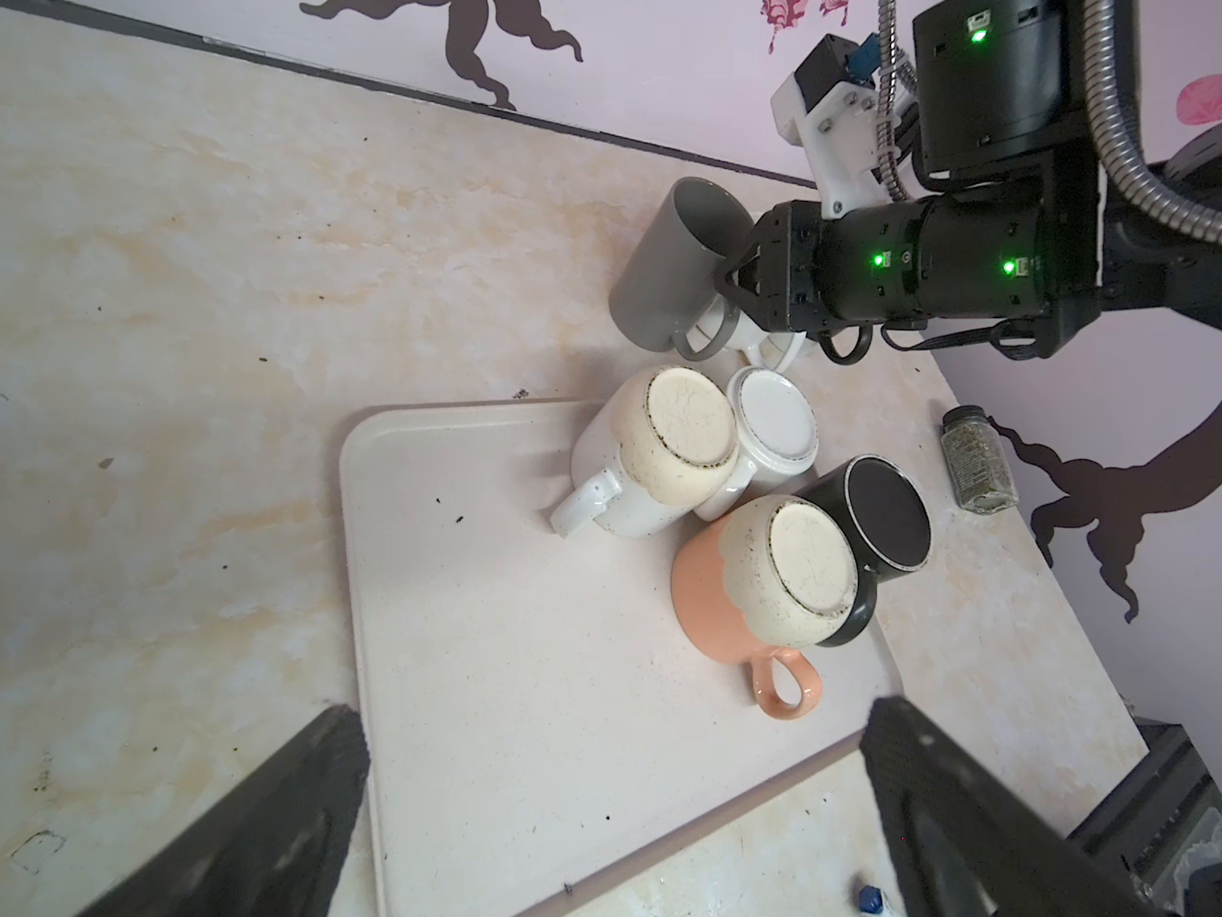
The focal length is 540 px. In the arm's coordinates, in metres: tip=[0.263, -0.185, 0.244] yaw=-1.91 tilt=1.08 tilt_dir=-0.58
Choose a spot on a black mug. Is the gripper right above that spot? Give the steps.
Black mug: pixel (864, 492)
Where the gripper would land: (422, 780)
Error right in the image ≈ 0.251 m
Error up in the image ≈ 0.155 m
Image right, in the arm's axes = (cos(yaw), sin(yaw)) = (cos(-1.91), sin(-1.91)) = (-0.333, -0.943)
Image up, in the arm's axes = (-sin(yaw), cos(yaw)) = (0.943, -0.333)
Move = error right × image right + error up × image up = 0.251 × (-0.333, -0.943) + 0.155 × (0.943, -0.333) = (0.063, -0.288) m
Target = tip + move = (0.263, -0.185) + (0.063, -0.288) = (0.326, -0.473) m
Length of the move = √(0.063² + (-0.288)²) = 0.295 m
Lined up (within 0.02 m)? 0.295 ≥ 0.02, so no
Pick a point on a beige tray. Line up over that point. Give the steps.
Beige tray: pixel (569, 743)
Where the gripper would land: (422, 780)
Error right in the image ≈ 0.079 m
Error up in the image ≈ 0.016 m
Image right, in the arm's axes = (cos(yaw), sin(yaw)) = (cos(-1.91), sin(-1.91)) = (-0.333, -0.943)
Image up, in the arm's axes = (-sin(yaw), cos(yaw)) = (0.943, -0.333)
Move = error right × image right + error up × image up = 0.079 × (-0.333, -0.943) + 0.016 × (0.943, -0.333) = (-0.011, -0.080) m
Target = tip + move = (0.263, -0.185) + (-0.011, -0.080) = (0.252, -0.265) m
Length of the move = √((-0.011)² + (-0.080)²) = 0.081 m
Lined up before moving (within 0.02 m)? 0.081 ≥ 0.02, so no
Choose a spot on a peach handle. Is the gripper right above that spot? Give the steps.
Peach handle: pixel (789, 657)
Where the gripper would land: (422, 780)
Error right in the image ≈ 0.206 m
Error up in the image ≈ 0.061 m
Image right, in the arm's axes = (cos(yaw), sin(yaw)) = (cos(-1.91), sin(-1.91)) = (-0.333, -0.943)
Image up, in the arm's axes = (-sin(yaw), cos(yaw)) = (0.943, -0.333)
Move = error right × image right + error up × image up = 0.206 × (-0.333, -0.943) + 0.061 × (0.943, -0.333) = (-0.011, -0.215) m
Target = tip + move = (0.263, -0.185) + (-0.011, -0.215) = (0.252, -0.400) m
Length of the move = √((-0.011)² + (-0.215)²) = 0.215 m
Lined up (within 0.02 m)? 0.215 ≥ 0.02, so no
